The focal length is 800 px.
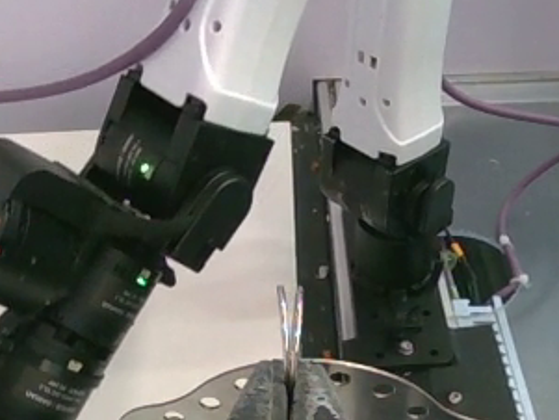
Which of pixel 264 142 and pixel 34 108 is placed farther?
pixel 34 108

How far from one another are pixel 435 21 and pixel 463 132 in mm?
347

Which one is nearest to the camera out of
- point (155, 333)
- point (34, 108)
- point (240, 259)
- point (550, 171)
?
point (155, 333)

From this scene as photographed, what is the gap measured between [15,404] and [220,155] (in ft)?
0.504

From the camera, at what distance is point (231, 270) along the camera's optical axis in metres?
0.681

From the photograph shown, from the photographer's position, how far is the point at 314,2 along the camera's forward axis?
846 mm

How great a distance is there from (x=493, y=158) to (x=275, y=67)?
0.443 metres

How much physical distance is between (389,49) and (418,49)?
0.018 metres

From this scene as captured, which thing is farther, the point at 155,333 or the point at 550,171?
the point at 550,171

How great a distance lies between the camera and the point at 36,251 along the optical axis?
345 millimetres

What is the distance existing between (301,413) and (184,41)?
11.88 inches

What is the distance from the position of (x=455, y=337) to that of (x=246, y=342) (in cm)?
16.2

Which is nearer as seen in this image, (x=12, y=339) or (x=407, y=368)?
(x=12, y=339)

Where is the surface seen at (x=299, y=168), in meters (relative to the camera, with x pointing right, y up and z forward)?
(0.021, 0.040, 0.790)

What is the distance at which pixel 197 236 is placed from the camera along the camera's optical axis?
39.6 centimetres

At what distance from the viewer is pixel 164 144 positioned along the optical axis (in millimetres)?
391

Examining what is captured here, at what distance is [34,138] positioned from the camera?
849 millimetres

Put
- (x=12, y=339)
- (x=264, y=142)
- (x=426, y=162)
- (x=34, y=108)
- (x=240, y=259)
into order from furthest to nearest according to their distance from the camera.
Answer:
(x=34, y=108), (x=240, y=259), (x=426, y=162), (x=264, y=142), (x=12, y=339)

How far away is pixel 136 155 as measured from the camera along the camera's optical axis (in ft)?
1.283

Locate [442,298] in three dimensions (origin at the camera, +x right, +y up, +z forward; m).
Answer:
(0.133, -0.072, 0.639)

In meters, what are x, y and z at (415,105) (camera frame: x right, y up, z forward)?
(0.087, 0.066, 0.515)

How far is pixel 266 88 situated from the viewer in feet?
1.308

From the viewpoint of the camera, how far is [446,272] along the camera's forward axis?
2.169 ft
